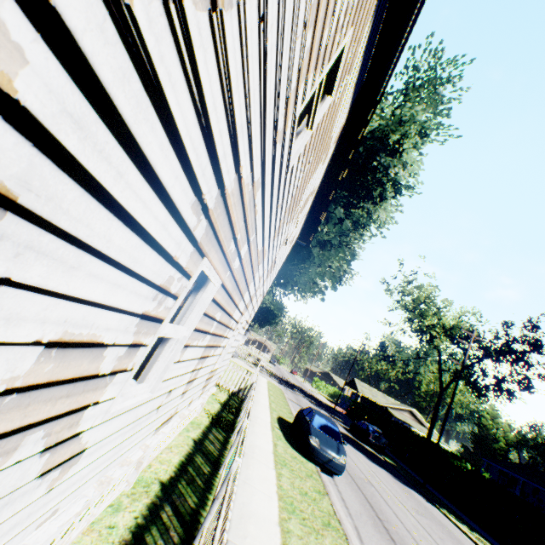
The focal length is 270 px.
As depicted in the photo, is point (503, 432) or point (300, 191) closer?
point (300, 191)

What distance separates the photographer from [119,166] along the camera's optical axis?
1.15 metres

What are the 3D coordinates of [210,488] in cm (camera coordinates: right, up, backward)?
(-133, -464, -586)

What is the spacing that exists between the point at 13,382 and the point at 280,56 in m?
2.55

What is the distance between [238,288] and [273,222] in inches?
53.6

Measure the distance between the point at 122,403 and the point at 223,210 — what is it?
6.68 feet

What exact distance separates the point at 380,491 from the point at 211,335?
43.6 feet

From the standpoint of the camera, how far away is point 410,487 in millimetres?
17141

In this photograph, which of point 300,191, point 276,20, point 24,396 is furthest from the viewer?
point 300,191

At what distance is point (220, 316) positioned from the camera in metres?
4.62

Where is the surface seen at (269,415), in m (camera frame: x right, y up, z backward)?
(-0.16, -7.82, -14.94)

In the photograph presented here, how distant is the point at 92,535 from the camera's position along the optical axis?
11.6 feet

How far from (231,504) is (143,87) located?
420cm

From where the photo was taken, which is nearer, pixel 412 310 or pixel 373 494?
pixel 373 494

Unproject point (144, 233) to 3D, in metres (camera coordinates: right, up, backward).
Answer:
(-0.72, 0.22, -1.54)

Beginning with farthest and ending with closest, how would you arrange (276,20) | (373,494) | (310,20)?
(373,494), (310,20), (276,20)

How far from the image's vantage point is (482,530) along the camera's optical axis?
1559cm

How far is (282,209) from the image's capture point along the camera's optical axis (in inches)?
203

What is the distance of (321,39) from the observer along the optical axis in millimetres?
2662

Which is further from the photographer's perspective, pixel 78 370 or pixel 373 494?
pixel 373 494

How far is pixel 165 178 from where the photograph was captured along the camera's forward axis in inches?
58.1

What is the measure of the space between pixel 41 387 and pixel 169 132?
4.68 feet

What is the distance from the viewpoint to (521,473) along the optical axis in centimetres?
3512
